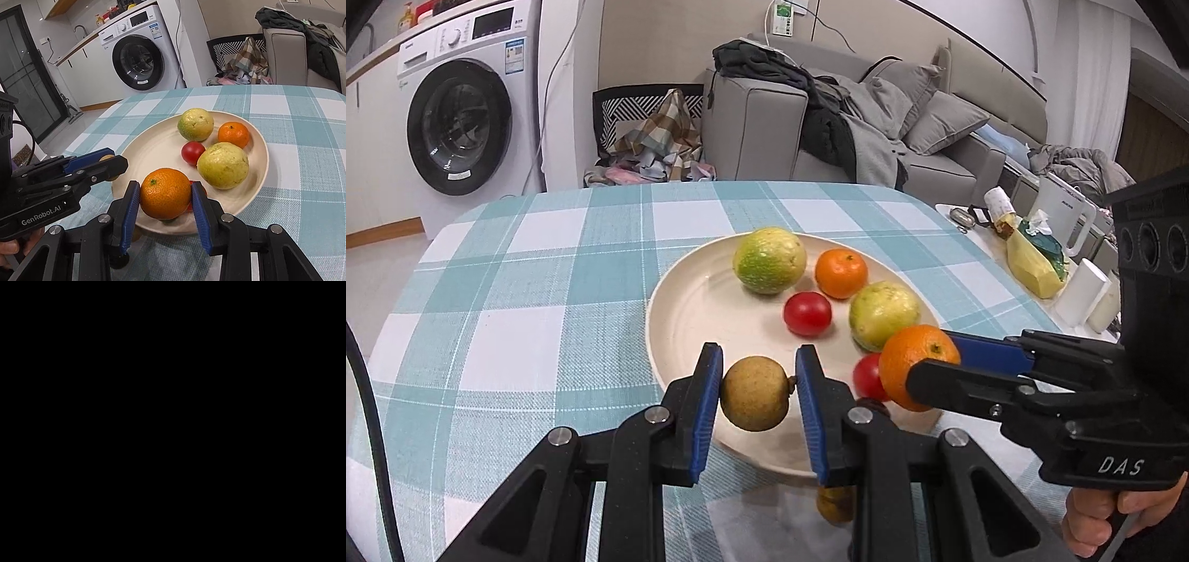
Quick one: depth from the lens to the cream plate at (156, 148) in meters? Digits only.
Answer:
0.265
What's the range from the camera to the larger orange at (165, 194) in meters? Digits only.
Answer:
0.109
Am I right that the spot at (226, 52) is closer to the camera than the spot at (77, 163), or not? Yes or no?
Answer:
No
